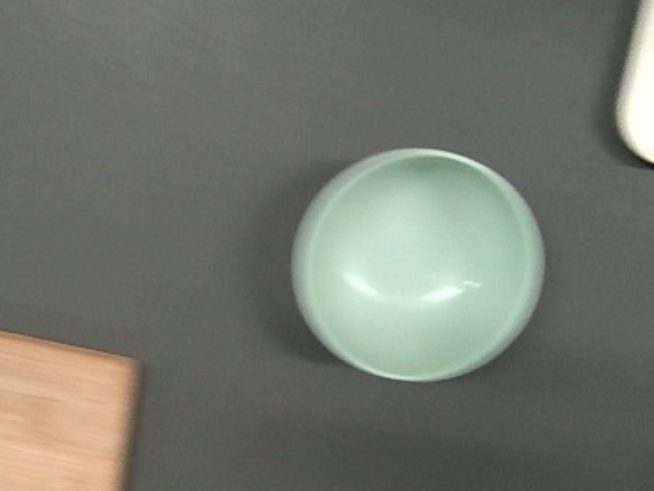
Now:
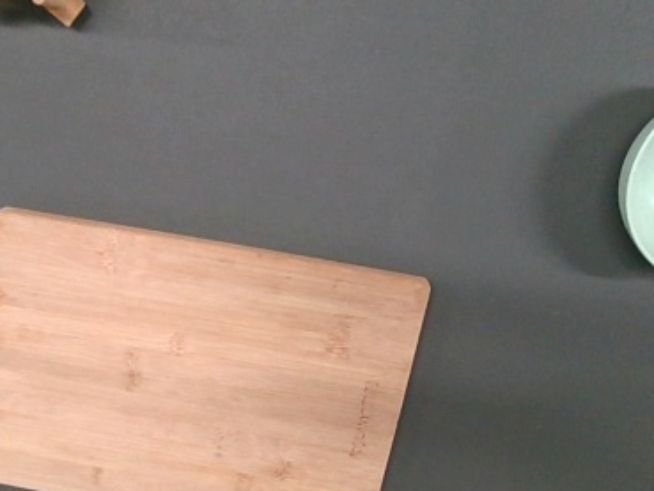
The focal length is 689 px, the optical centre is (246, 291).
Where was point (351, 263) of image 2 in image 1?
[53, 340]
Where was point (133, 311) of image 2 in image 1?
out of view
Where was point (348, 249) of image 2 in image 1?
[48, 325]
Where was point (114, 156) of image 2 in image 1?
out of view
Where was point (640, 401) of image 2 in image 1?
out of view
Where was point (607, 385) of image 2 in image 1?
[338, 482]
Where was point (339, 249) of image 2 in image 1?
[39, 324]
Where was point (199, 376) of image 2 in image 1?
out of view
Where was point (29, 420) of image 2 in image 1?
out of view
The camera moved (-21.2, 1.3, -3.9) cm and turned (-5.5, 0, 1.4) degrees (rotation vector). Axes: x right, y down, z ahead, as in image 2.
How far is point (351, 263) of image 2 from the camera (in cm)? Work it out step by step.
Match in image 1: (53, 340)
Lens distortion: small
Corrected for the turn = (53, 340) rotated by (5.5, 0, -1.4) degrees = (54, 278)
Parallax in x = 54 - 351 = -297 px
Pixels from centre = 54 - 246 = -192 px
Depth = (focal length · move right - pixels from centre · move ahead) / parallax = (689 · (-21.2) - (-192) · (-3.9)) / (-297) = (-14606.8 - 748.8) / (-297) = -15355.6 / (-297) = 51.7 cm
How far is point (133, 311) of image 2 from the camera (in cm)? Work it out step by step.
Match in image 1: out of view, so can't triangulate
Depth ≈ 52.8 cm
